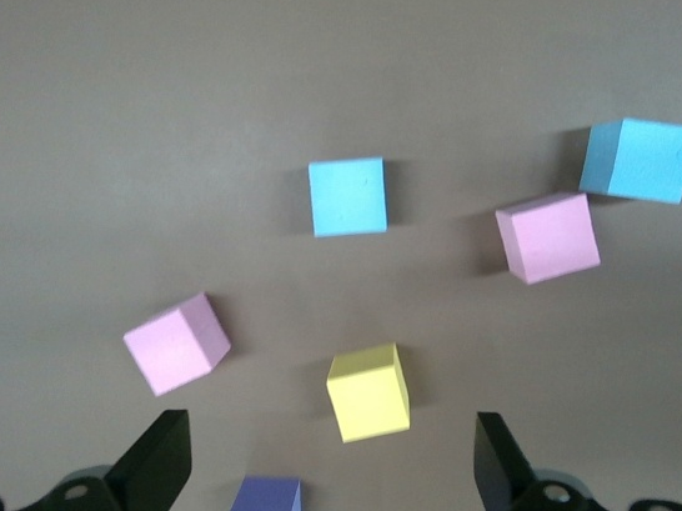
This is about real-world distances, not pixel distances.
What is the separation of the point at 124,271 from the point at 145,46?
215 mm

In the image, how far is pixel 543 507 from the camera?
0.098m

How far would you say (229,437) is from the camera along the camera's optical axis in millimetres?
514

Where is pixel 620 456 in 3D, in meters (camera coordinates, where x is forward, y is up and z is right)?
(0.480, -0.207, 0.287)

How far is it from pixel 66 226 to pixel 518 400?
0.483 meters

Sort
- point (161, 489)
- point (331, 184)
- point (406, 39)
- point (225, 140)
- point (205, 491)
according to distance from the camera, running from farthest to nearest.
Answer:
point (205, 491)
point (225, 140)
point (406, 39)
point (331, 184)
point (161, 489)

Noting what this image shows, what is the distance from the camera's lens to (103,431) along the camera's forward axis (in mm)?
525

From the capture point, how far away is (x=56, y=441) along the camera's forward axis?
531mm

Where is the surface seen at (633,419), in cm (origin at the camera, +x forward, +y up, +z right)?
(47.2, -16.5, 29.6)

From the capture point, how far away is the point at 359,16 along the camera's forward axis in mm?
429

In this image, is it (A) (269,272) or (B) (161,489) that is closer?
(B) (161,489)

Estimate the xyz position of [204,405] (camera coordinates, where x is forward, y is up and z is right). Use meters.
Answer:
(0.510, -0.156, -0.142)

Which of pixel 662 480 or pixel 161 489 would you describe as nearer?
pixel 161 489

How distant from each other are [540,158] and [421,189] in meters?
0.112

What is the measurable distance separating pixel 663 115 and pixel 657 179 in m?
0.089

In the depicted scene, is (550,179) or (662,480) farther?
(662,480)

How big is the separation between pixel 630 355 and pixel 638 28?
0.303m

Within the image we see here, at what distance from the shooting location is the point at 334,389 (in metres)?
0.428

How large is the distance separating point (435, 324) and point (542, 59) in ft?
0.861

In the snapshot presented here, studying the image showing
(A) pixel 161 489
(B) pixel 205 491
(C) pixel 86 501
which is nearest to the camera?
(C) pixel 86 501

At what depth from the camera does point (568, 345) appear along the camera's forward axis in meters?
0.464

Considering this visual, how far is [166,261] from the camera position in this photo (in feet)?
1.594

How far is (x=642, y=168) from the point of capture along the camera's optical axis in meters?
0.373
